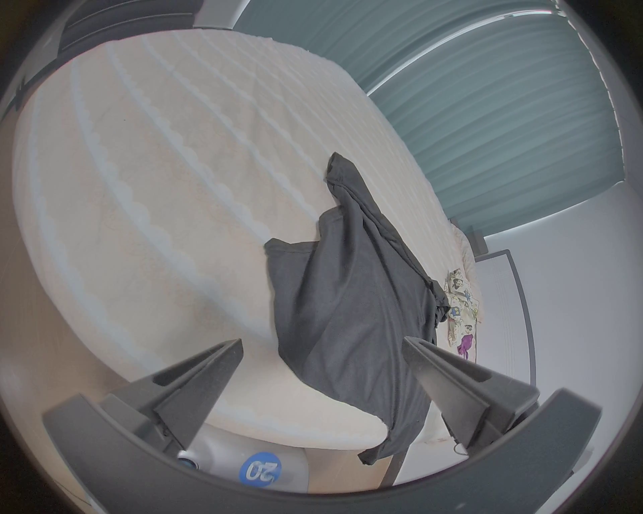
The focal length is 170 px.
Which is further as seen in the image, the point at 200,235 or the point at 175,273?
the point at 200,235

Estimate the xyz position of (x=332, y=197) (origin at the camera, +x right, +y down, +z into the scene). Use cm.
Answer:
(1.8, -9.3, 26.7)

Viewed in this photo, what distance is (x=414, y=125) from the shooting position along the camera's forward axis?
1097mm

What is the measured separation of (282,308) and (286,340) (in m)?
0.031

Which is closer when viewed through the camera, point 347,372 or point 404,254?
point 347,372

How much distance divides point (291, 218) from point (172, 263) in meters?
0.133

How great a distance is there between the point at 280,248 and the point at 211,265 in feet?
0.228

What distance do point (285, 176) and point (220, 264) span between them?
0.465 ft

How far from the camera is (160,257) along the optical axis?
0.353ft

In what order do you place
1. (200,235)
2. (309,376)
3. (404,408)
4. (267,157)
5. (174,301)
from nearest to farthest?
1. (174,301)
2. (200,235)
3. (309,376)
4. (267,157)
5. (404,408)

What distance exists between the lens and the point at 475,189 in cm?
120.7

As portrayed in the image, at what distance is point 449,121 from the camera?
0.936 metres

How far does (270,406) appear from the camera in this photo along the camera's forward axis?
4.97 inches

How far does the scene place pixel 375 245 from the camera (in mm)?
298

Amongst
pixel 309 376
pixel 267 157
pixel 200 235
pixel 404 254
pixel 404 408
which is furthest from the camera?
pixel 404 254

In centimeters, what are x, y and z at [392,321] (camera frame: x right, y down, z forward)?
(12.4, 11.2, 27.8)

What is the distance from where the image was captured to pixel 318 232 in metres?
0.227

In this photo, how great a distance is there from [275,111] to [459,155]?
1614 millimetres

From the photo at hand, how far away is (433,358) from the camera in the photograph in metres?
0.062

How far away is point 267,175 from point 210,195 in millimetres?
77

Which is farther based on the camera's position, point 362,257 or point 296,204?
point 362,257

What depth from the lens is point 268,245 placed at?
0.168 m

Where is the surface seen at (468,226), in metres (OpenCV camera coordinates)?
(1.597, -0.329, 1.514)
